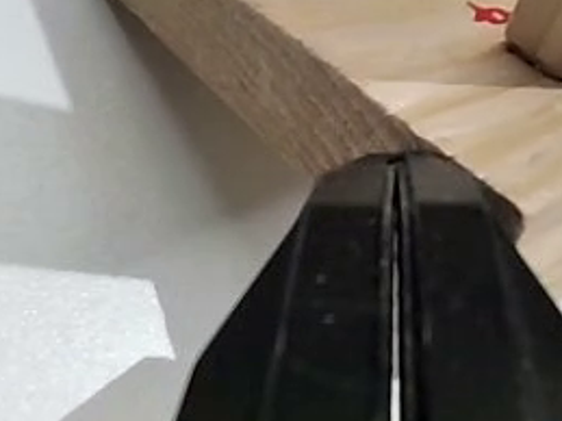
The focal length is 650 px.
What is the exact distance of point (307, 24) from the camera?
113mm

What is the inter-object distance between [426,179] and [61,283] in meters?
0.083

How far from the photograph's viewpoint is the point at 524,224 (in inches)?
3.26

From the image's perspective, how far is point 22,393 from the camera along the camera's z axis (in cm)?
12.9

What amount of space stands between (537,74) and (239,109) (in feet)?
0.190

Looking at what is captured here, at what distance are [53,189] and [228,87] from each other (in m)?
0.042

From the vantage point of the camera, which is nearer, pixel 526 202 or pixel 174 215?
pixel 526 202

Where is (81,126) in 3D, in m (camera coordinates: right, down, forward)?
(-0.042, -0.019, 0.152)

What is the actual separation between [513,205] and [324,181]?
0.025 meters

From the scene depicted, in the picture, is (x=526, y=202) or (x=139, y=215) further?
(x=139, y=215)

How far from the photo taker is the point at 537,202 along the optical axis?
84 mm

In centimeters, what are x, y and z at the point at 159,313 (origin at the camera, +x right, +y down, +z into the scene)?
(-2.4, 2.0, 14.2)

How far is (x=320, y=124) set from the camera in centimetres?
11.3

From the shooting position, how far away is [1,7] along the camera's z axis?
156 millimetres

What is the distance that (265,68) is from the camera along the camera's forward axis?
0.120 meters

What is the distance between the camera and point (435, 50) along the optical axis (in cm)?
11.0

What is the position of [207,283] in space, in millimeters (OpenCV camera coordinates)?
(-15, 15, 147)

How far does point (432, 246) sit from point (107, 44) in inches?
4.53

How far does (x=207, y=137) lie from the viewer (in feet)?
0.526

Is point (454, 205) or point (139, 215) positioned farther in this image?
point (139, 215)

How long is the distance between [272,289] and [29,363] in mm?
77
